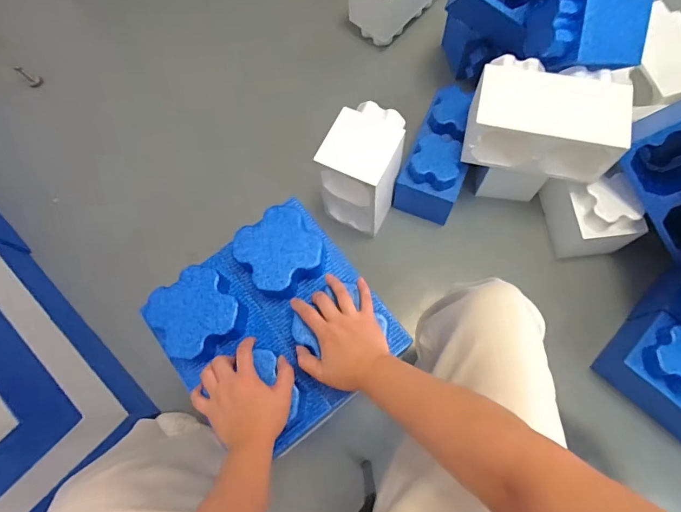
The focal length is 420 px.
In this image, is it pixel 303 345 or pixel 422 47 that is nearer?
pixel 303 345

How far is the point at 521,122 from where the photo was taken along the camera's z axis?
842 mm

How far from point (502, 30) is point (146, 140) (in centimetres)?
139.7

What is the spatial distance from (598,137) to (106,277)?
1546 mm

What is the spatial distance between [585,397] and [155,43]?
1981mm

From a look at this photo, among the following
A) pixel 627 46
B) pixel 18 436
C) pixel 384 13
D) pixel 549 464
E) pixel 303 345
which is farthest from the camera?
pixel 384 13

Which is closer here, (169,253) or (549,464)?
(549,464)

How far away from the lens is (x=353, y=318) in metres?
0.549

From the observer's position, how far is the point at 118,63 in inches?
68.42

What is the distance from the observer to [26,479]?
0.746 metres

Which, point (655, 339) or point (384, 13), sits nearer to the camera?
point (655, 339)

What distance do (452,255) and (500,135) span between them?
0.433m

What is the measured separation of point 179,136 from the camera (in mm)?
1898

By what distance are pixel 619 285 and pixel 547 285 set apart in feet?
0.563

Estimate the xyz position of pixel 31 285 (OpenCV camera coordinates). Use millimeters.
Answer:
(-714, 70, 983)

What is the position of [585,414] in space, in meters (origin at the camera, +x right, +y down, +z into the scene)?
(0.632, 0.408, 1.058)

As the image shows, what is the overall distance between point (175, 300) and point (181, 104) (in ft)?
4.970

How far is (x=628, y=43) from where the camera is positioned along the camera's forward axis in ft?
2.781

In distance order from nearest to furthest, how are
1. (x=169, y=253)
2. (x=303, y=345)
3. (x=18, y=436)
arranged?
(x=303, y=345), (x=18, y=436), (x=169, y=253)

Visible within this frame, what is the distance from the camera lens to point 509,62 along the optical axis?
896 millimetres

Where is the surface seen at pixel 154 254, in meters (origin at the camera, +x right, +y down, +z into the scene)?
(-0.734, -0.003, 1.666)

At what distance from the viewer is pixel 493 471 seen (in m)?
0.329

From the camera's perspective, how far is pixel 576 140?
0.810 meters
